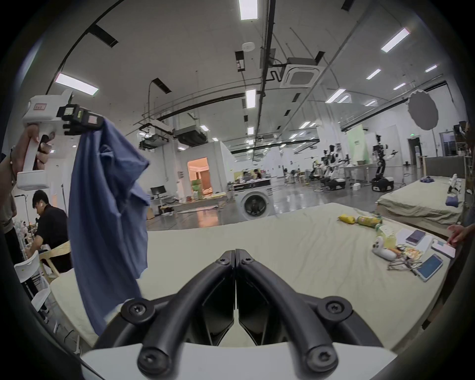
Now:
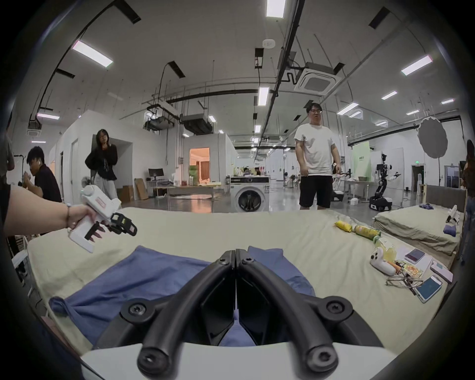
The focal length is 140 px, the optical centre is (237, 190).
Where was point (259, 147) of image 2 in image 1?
[255, 148]
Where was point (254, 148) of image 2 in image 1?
[250, 150]
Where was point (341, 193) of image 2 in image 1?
[343, 180]
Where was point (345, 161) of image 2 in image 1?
[342, 148]
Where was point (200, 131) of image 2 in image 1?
[194, 143]
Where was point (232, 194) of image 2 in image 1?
[237, 201]
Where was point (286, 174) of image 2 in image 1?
[285, 170]
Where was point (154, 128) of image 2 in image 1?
[149, 146]
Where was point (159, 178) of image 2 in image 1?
[162, 195]
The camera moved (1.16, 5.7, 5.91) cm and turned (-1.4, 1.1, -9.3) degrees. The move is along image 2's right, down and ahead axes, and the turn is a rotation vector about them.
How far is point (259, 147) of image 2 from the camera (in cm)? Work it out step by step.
Same point in image 1: (255, 148)
Lens distortion: small
Without the rotation = (255, 148) rotated by (1.4, -1.1, 9.3) degrees = (259, 148)
Parallax in y = 148 − 147 = 1 px, too small to triangulate
Depth by eye ≈ 810.7 cm
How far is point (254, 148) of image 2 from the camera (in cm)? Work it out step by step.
Same point in image 1: (250, 150)
Lens distortion: small
Without the rotation = (250, 150) rotated by (1.4, -1.1, 9.3) degrees = (254, 149)
Parallax in y = 149 − 148 = 1 px, too small to triangulate
Depth by eye ≈ 829.8 cm
